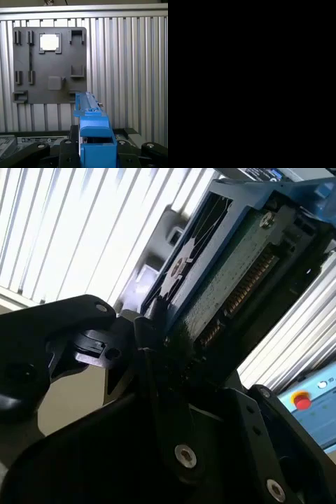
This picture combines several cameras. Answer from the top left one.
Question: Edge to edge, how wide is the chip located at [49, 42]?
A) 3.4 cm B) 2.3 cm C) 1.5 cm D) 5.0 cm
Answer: D)

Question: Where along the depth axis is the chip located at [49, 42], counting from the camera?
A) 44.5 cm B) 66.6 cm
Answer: A)

